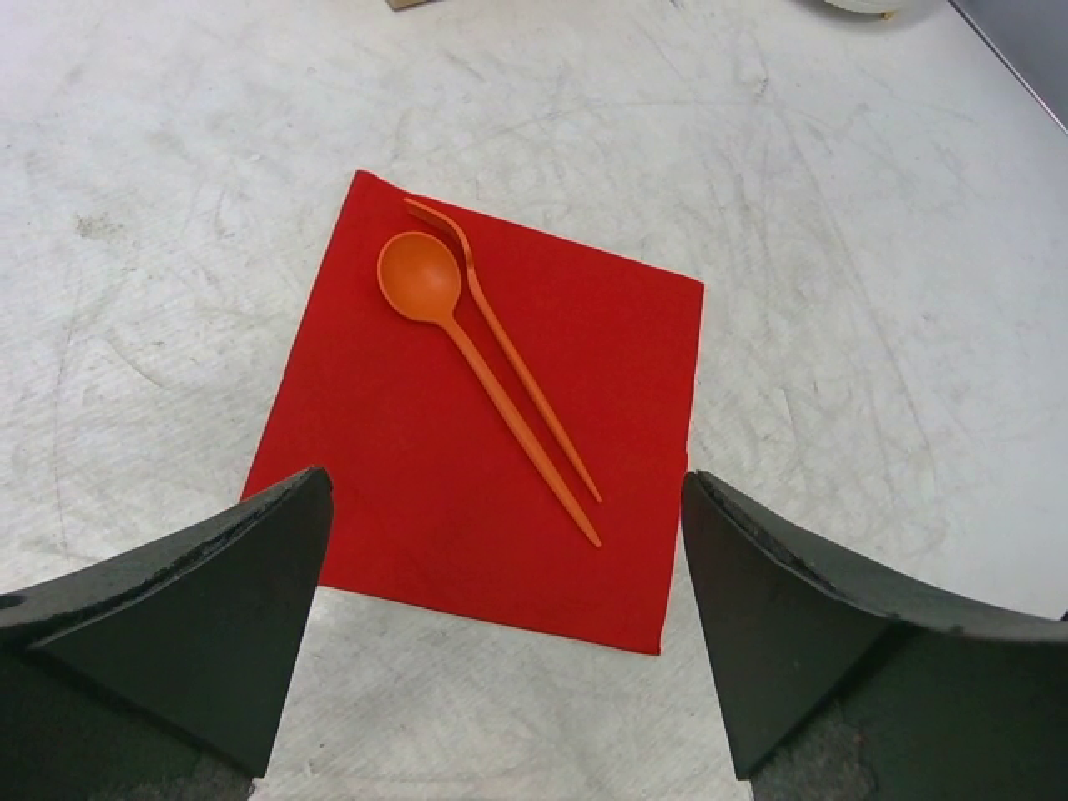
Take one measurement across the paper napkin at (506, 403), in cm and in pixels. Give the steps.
True size: about 20.1 cm
Edge pixels: (439, 609), (561, 238)
Size in pixels = sqrt((561 - 439)^2 + (609 - 238)^2) = 391 px
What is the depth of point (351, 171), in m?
0.342
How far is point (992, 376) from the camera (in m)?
0.402
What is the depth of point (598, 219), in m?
0.369
